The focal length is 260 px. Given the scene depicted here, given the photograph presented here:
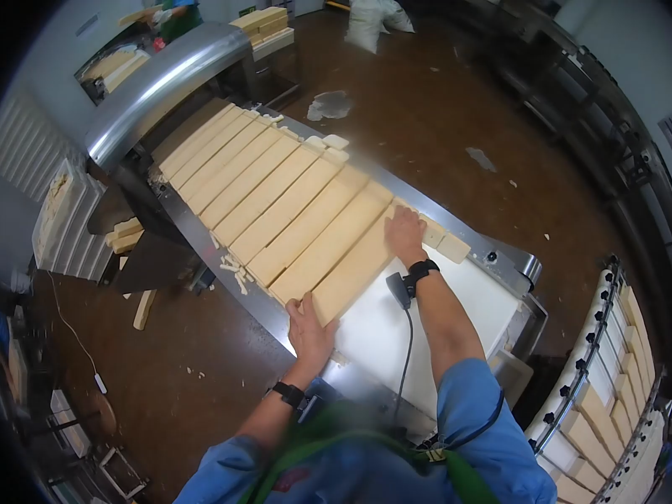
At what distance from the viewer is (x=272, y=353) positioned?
1513 mm

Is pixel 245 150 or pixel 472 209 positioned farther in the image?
pixel 472 209

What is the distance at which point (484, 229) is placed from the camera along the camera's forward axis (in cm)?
168.1

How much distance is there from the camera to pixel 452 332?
355 millimetres

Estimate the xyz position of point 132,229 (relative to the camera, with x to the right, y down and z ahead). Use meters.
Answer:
(-1.261, -0.145, 1.214)

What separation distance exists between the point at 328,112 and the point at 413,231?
6.367 ft

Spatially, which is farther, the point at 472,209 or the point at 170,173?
the point at 472,209

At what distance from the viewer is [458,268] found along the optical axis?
0.610 m

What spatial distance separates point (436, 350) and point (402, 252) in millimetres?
216

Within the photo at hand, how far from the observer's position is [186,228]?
73.7 centimetres

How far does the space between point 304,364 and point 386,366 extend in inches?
7.47

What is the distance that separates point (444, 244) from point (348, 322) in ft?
1.009

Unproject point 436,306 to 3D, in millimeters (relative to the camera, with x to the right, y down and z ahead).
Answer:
(161, 88, 389)

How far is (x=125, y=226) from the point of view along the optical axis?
1201 mm

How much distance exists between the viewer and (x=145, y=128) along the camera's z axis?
59.8 cm

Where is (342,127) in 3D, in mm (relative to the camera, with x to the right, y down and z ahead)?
(33, -1005, 1925)

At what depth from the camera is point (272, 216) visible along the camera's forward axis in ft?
2.114

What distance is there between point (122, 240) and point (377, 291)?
4.966 feet

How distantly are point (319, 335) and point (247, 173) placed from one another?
501mm

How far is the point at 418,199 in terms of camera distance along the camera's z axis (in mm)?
665
